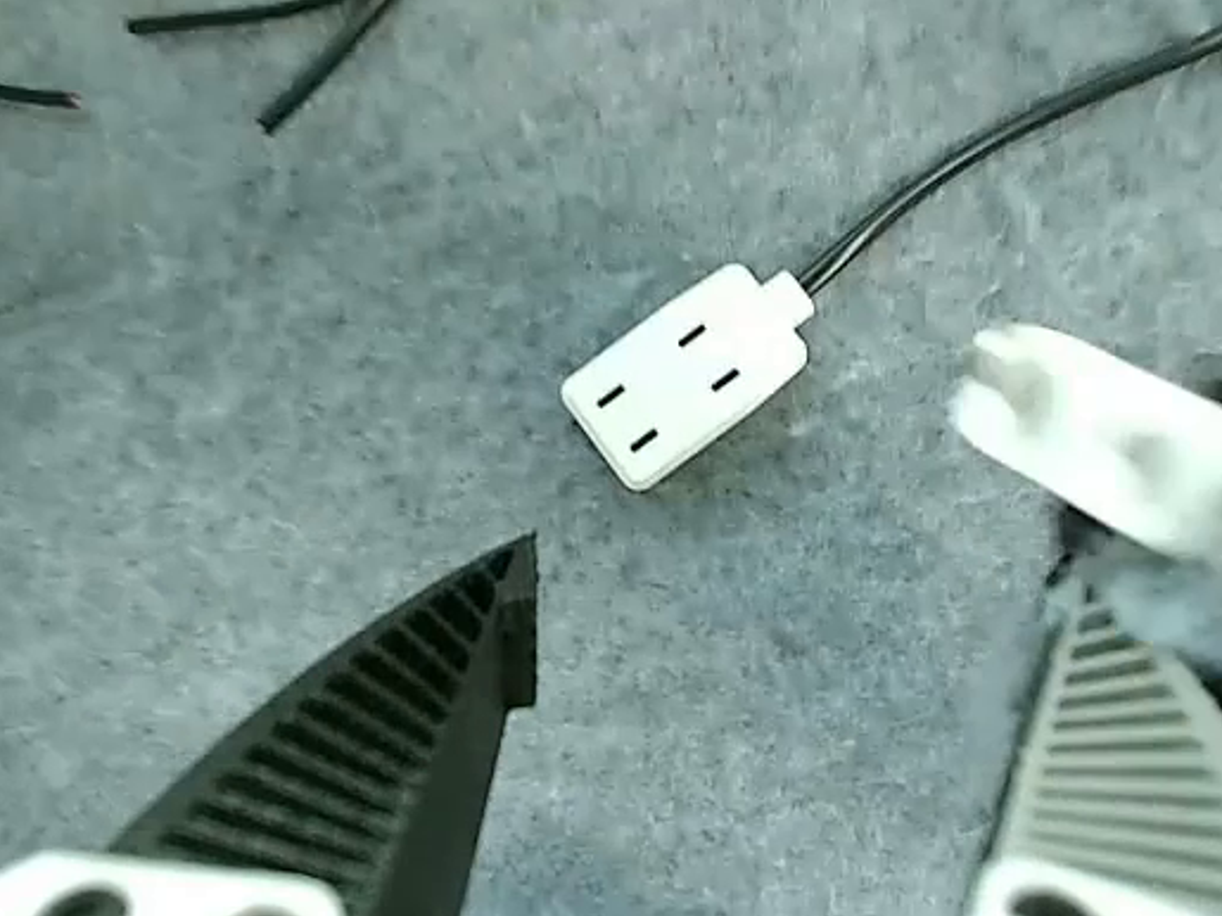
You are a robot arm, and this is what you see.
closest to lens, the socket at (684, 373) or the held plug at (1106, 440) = the held plug
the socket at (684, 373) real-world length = 2 inches
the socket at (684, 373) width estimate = 1 inch
